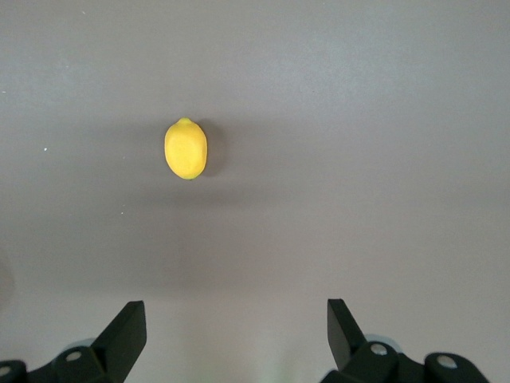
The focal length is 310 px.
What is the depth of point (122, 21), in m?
0.443
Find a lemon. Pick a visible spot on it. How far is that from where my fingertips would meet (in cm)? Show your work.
Where the fingertips would meet: at (236, 305), depth: about 16.4 cm
Lemon: at (185, 137), depth: about 43.6 cm
Forward = object depth - fingertip depth = 43.6 - 16.4 = 27.2 cm
Right of the fingertips: about -9.1 cm
Down from the fingertips: about -13.8 cm
Distance = sqrt(forward^2 + right^2 + down^2) = sqrt(27.2^2 + (-9.1)^2 + (-13.8)^2) = 31.8 cm
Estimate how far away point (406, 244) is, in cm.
52.5
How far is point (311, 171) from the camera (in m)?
0.496
